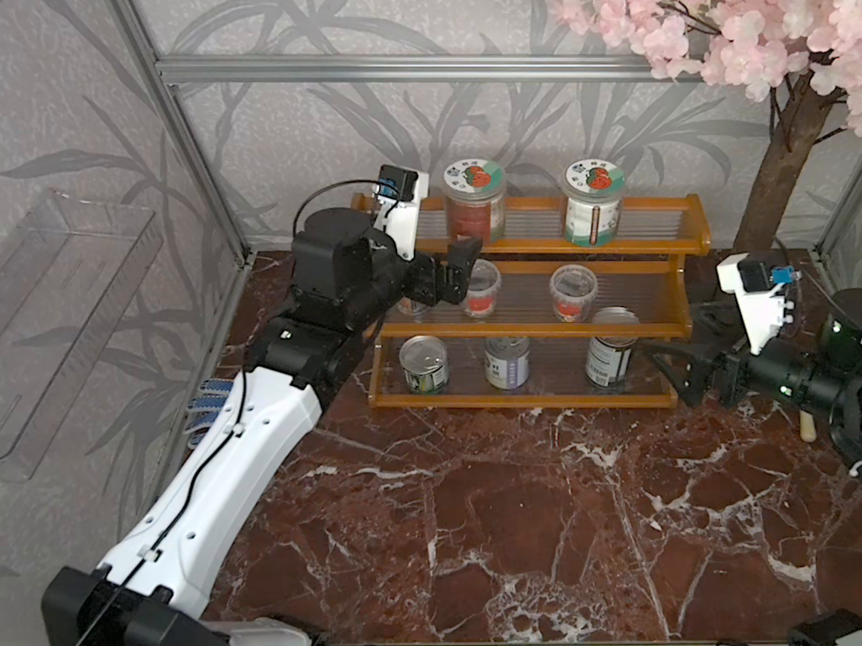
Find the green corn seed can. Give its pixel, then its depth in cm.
(422, 357), 97.4 cm
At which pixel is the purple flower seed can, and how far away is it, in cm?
(507, 359), 95.7 cm
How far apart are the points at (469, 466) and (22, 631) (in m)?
0.57
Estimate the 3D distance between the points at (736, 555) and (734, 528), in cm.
3.8
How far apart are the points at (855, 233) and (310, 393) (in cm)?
109.8
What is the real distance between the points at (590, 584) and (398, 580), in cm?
26.0
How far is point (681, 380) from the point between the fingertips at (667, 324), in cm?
7.7
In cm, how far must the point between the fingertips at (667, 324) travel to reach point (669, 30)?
30.1
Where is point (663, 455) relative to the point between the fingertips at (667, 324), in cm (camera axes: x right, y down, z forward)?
6.6, 21.3, 27.8
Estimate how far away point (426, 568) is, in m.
0.85
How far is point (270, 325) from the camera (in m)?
0.54
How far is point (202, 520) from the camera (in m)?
0.43
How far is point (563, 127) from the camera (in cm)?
107.1
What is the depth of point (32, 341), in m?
0.74
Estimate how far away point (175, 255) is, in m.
1.06
